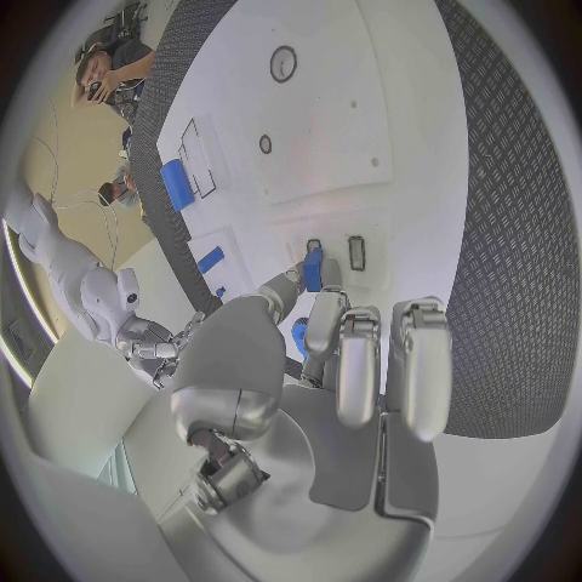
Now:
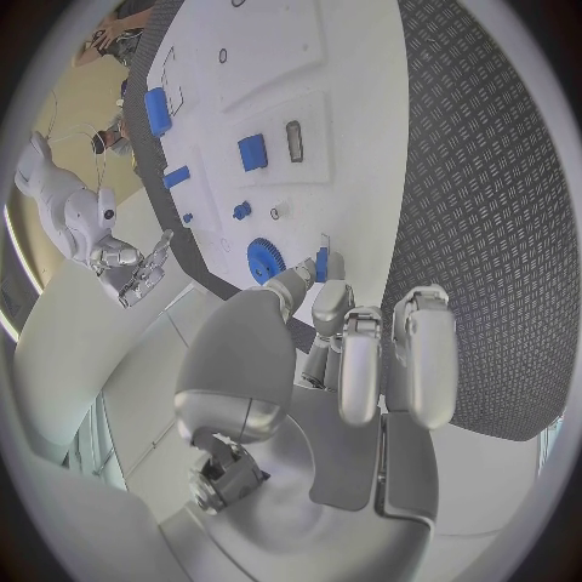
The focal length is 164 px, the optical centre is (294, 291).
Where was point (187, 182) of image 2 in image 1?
[220, 263]
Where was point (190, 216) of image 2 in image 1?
[223, 290]
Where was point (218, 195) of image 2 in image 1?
[259, 279]
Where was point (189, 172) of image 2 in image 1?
[223, 253]
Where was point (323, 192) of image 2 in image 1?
[379, 294]
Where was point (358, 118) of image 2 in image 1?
[419, 239]
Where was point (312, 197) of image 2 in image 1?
[368, 297]
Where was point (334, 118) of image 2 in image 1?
[396, 236]
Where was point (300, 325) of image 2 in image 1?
hidden
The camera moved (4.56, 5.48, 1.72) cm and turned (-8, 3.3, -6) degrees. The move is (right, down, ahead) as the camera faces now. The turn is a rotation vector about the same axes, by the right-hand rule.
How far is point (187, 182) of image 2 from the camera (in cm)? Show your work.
Match in image 1: (220, 263)
Lens distortion: too large to triangulate
Estimated depth ≈ 20.2 cm
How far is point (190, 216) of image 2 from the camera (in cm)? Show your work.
Match in image 1: (223, 290)
Lens distortion: too large to triangulate
Estimated depth ≈ 24.1 cm
